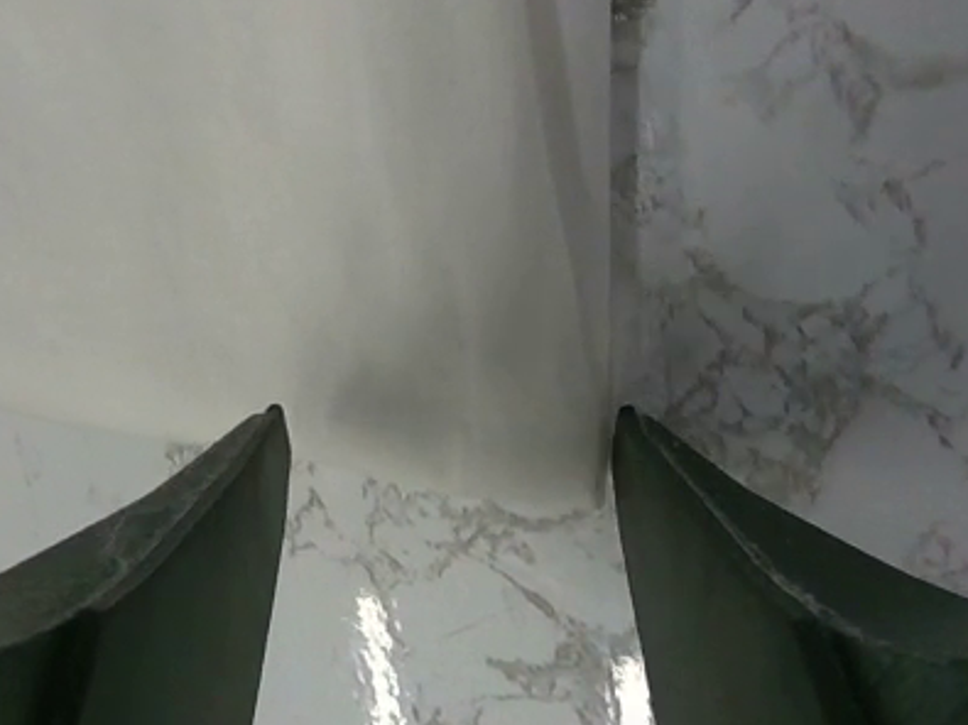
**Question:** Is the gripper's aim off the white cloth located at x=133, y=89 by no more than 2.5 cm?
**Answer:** No

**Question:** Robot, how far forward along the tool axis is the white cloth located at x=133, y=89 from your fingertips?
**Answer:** 64 mm

